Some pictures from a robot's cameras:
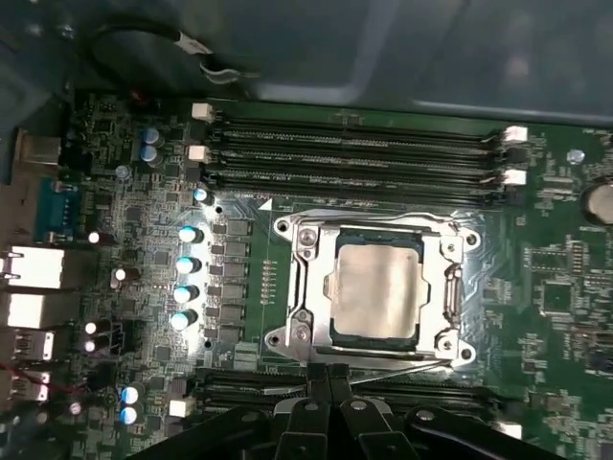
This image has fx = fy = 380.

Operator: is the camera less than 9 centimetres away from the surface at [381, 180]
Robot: no
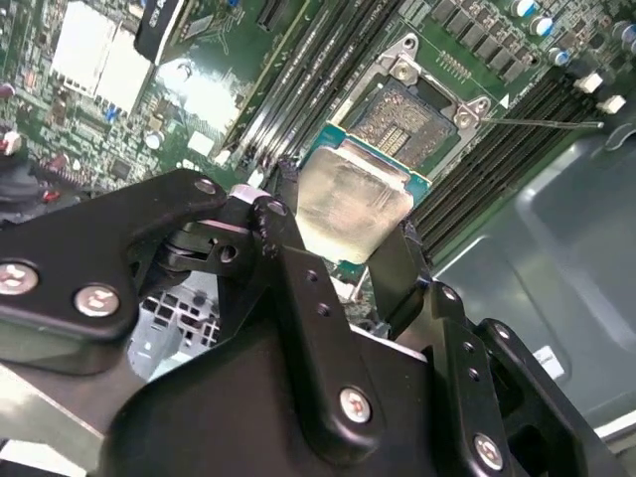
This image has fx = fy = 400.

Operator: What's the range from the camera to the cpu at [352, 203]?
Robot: 14.4 centimetres
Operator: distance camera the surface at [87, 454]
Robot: 5.5 centimetres
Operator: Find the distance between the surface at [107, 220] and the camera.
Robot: 7.6 centimetres
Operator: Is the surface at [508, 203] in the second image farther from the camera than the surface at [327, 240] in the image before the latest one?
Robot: yes
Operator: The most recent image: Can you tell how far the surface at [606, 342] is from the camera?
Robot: 17.0 centimetres
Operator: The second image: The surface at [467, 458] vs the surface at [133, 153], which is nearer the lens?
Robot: the surface at [467, 458]
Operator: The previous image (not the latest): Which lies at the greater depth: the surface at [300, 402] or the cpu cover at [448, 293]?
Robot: the cpu cover at [448, 293]
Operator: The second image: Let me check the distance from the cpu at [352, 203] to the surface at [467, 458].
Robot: 9.4 centimetres
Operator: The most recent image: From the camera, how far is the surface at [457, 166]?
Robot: 24.6 centimetres
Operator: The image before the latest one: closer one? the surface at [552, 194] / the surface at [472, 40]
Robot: the surface at [472, 40]
